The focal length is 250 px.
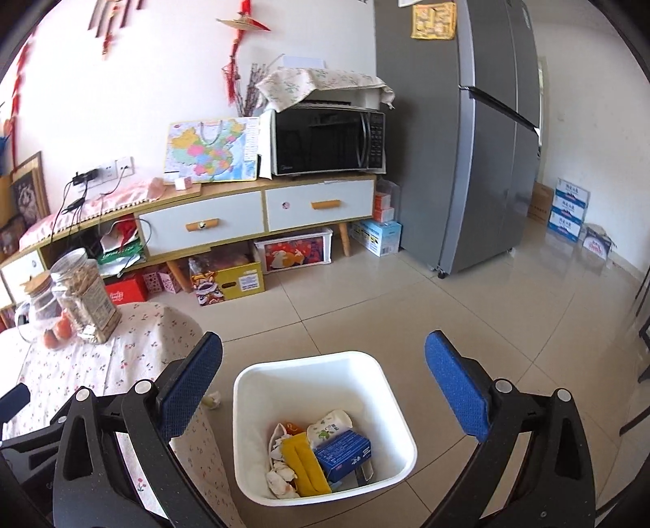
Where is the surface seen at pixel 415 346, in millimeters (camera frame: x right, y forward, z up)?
(288, 732, -258)

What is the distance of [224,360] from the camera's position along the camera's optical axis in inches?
26.55

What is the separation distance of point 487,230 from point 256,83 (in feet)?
4.091

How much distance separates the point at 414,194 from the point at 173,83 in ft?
3.985

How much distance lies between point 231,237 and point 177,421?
35.92 inches

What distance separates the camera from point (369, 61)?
100.3 cm

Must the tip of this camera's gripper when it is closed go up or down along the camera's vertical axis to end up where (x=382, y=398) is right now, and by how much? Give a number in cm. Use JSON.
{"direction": "down", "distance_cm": 16.2}

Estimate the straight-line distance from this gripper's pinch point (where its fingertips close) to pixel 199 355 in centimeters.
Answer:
6.8

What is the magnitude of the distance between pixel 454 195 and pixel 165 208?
108.9cm

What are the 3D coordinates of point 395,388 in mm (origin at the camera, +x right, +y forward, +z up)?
(190, 605, -335)

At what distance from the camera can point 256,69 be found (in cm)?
81.4

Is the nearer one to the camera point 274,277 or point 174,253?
point 174,253

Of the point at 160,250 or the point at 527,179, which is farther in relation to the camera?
the point at 527,179

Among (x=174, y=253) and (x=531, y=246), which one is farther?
(x=531, y=246)

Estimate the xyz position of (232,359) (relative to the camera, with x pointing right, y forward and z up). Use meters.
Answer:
(-0.279, 0.681, -0.285)

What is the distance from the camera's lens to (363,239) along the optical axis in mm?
1311

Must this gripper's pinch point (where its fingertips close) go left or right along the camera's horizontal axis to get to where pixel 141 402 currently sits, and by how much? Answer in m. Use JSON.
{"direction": "left", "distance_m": 0.057}

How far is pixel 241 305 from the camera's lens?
901 millimetres

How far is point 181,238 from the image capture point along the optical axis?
81.2 centimetres

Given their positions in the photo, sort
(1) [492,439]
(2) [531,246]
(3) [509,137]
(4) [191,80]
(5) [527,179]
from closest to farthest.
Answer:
(1) [492,439] < (4) [191,80] < (3) [509,137] < (5) [527,179] < (2) [531,246]

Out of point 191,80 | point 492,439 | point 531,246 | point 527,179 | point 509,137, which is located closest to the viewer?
point 492,439

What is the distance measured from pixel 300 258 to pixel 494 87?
1.162m

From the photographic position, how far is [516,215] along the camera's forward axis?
1125mm

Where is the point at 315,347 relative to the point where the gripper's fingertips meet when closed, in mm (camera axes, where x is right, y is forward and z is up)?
(-31, 612, -215)

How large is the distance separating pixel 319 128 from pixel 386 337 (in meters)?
0.758

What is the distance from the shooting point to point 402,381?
0.621 m

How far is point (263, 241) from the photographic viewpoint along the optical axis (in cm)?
102.1
